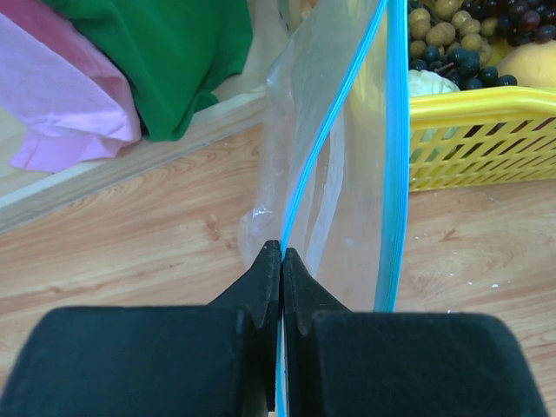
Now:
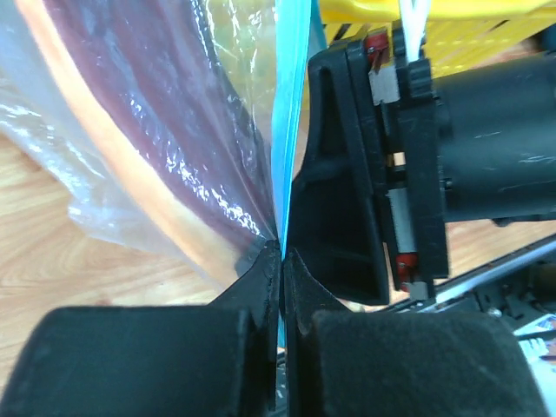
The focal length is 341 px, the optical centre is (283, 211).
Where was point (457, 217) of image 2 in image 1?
moved
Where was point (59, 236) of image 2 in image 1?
hidden
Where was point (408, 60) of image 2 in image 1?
out of view
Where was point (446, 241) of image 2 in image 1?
moved
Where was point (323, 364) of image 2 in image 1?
on the gripper
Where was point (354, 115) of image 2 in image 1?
moved
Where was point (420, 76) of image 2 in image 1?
moved
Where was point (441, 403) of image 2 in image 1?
on the gripper
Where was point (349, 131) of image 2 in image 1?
moved
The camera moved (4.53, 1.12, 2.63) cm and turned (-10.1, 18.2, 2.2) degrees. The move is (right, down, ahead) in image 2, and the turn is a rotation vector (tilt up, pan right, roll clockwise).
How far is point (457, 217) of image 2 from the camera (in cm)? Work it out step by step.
Same point in image 1: it moved, so can't triangulate
Depth ≈ 12.2 cm
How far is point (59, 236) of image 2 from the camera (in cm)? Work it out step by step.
Same point in image 1: hidden, so can't triangulate
Depth ≈ 34.5 cm
